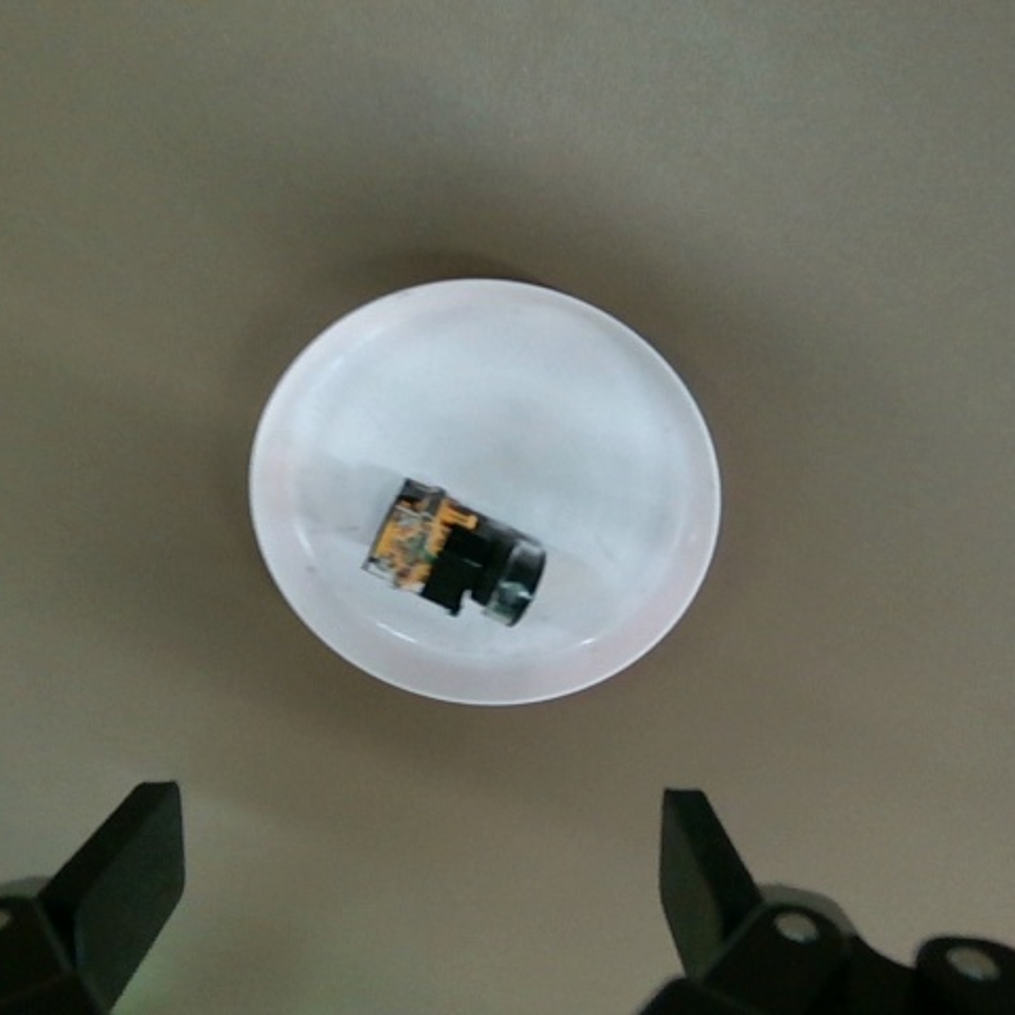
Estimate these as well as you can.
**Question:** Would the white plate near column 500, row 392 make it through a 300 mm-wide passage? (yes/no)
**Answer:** Yes.

